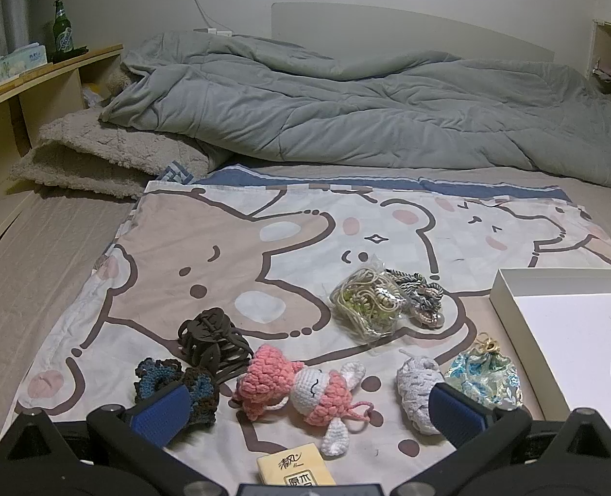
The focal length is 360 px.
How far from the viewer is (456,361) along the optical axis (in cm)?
34.3

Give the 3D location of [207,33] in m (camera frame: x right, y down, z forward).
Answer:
(-0.297, -0.674, 0.950)

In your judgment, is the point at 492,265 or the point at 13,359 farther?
the point at 492,265

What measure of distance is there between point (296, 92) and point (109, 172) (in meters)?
0.509

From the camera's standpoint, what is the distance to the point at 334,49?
46.50 inches

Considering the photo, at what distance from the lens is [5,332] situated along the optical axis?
39.7 cm

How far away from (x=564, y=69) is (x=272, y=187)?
1.279 m

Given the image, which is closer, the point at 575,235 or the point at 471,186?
the point at 575,235

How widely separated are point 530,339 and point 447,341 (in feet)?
0.337

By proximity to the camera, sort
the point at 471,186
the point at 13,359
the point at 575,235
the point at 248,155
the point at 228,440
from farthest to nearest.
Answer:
1. the point at 248,155
2. the point at 471,186
3. the point at 575,235
4. the point at 13,359
5. the point at 228,440

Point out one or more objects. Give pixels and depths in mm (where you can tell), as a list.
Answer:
- tissue pack (296, 469): 253 mm
- dark blue scrunchie (173, 375)
- pink crochet doll (298, 387): 311 mm
- beige pillow (106, 161): 711 mm
- cartoon bear sheet (262, 248): 557 mm
- rumpled grey duvet (383, 107): 924 mm

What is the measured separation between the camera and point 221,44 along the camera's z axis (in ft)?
3.051

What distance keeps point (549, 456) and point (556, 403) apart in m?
0.319

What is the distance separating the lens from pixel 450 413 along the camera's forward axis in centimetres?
10.9

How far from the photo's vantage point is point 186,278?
50.2 cm

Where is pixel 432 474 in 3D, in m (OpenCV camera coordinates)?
(0.026, 0.045, 0.060)

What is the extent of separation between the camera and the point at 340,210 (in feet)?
2.078

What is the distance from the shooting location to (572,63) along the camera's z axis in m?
1.160
